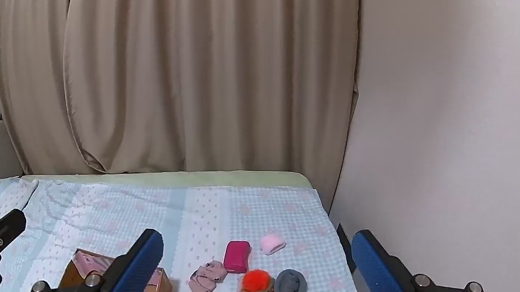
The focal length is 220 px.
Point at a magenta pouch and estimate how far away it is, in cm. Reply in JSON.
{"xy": [237, 249], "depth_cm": 62.3}
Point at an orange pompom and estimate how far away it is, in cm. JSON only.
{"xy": [255, 280], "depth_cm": 51.8}
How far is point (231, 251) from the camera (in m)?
0.62
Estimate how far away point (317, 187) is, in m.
1.07
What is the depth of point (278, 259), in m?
0.64
